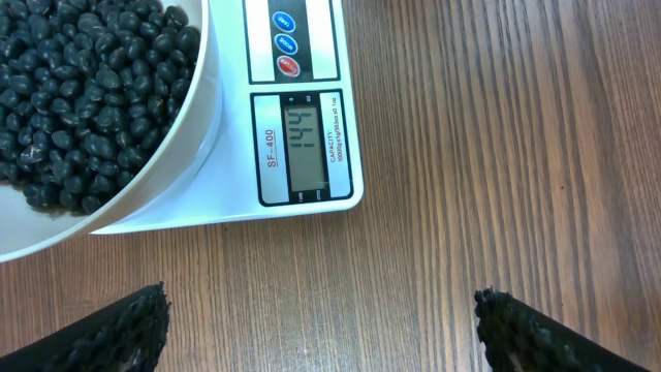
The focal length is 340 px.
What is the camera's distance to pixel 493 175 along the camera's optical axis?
0.736 feet

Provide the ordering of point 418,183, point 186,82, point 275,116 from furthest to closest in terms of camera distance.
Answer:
point 418,183
point 275,116
point 186,82

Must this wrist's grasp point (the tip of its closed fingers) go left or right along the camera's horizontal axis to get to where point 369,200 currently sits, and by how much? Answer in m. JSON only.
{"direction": "right", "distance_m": 0.025}

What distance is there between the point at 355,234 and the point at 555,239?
0.13 metres

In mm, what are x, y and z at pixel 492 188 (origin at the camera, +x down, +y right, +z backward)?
(1, 107, -224)

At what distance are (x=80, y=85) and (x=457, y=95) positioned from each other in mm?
218

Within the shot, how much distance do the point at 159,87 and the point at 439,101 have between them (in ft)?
0.56

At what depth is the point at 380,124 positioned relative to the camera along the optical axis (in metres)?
0.22

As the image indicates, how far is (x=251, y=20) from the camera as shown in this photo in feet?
0.67

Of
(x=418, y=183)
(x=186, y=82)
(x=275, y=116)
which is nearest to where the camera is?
(x=186, y=82)

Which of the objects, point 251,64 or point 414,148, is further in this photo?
point 414,148

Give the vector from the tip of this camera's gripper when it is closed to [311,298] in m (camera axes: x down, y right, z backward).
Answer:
(0.037, -0.012, -0.117)

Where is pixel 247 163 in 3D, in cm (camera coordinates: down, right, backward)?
(-1.4, -5.0, -19.6)

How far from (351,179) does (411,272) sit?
0.07m

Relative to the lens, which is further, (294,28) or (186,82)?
(294,28)

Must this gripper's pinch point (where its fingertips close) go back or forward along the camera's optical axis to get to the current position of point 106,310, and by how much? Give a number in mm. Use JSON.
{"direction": "back", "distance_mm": 20}

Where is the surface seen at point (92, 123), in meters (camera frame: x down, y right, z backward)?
(-0.030, -0.114, -0.157)

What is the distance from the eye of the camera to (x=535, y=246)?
0.22 meters

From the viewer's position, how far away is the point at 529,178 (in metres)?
0.23

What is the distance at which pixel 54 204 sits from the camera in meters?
0.16

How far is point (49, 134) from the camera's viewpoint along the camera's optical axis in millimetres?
158

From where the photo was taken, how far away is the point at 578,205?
0.23 metres

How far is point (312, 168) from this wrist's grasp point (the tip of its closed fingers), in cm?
11.6

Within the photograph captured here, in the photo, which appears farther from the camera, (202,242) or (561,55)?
(561,55)

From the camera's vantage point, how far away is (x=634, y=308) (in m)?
0.22

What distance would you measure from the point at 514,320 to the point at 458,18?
218mm

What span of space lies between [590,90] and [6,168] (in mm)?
350
